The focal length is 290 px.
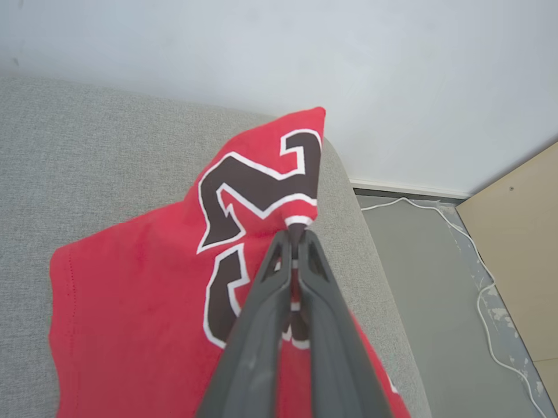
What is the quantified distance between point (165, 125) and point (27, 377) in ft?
0.84

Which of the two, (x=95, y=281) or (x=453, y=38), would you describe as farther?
(x=453, y=38)

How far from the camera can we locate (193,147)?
0.33 m

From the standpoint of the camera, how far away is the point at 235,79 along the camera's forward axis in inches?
19.10

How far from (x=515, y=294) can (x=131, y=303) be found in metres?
1.06

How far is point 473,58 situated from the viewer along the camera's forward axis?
1.672ft

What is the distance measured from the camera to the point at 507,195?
859 millimetres

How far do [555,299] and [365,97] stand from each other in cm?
79.3

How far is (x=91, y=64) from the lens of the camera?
1.408 feet

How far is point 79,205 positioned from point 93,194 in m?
0.01

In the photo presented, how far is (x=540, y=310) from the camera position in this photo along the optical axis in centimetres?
74.6

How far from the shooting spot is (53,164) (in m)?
0.26

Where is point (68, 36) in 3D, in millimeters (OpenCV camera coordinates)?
(-283, -233, 393)

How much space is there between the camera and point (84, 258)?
213mm

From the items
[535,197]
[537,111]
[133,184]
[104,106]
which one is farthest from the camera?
[535,197]

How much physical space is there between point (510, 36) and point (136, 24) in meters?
0.64

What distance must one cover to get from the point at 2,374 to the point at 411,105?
0.70m

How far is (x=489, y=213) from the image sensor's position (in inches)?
35.70

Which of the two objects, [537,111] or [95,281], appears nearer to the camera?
[95,281]

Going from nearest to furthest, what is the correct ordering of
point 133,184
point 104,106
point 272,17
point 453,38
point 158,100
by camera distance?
1. point 133,184
2. point 104,106
3. point 158,100
4. point 272,17
5. point 453,38

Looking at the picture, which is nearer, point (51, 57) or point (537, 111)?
point (51, 57)

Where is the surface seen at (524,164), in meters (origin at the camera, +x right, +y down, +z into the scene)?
(0.791, -0.145, 0.836)

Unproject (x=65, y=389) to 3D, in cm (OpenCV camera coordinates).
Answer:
(-13.2, 11.2, 18.2)
